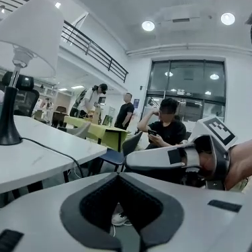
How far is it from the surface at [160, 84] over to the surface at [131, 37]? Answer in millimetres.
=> Roughly 2725 millimetres in a straight line.
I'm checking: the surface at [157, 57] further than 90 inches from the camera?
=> yes
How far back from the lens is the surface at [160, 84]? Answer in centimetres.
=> Its depth is about 431.7 centimetres.
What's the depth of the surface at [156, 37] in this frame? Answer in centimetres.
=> The surface at [156, 37] sits about 344.8 centimetres away.
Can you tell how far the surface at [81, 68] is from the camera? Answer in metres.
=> That's 2.839 metres.
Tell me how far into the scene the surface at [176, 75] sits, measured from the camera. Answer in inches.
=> 156.6 inches from the camera.
